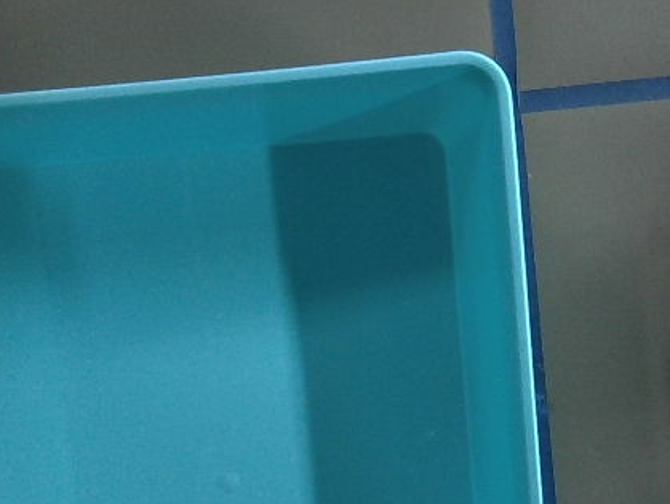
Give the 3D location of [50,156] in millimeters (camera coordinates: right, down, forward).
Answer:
(-120, -40, 325)

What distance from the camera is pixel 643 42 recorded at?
32.6cm

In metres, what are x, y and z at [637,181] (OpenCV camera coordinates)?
(0.135, -0.032, 0.328)

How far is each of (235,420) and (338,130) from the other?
13.7 centimetres

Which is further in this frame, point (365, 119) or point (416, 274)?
point (416, 274)

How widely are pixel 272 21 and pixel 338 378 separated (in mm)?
161

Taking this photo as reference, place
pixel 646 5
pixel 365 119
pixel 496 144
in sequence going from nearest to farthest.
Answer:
pixel 496 144
pixel 365 119
pixel 646 5

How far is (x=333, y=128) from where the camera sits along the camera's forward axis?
0.315 m

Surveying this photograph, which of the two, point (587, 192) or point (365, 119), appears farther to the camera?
point (587, 192)

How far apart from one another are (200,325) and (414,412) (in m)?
0.104

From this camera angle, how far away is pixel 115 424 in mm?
339

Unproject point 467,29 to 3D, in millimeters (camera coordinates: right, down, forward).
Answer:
(59, -98, 329)

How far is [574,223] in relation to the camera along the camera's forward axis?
0.330 meters

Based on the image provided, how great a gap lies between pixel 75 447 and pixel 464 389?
0.177 metres

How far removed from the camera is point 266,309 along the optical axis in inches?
13.18

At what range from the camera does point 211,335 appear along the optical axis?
33.6 centimetres

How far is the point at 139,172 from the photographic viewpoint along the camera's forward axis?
0.336 m

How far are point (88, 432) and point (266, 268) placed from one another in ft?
0.359

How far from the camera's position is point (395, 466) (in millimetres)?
334

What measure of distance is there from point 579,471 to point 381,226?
5.69 inches

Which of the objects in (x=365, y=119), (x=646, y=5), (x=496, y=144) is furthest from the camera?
(x=646, y=5)

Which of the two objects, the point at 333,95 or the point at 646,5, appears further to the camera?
the point at 646,5

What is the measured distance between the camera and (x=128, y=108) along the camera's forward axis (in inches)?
9.91
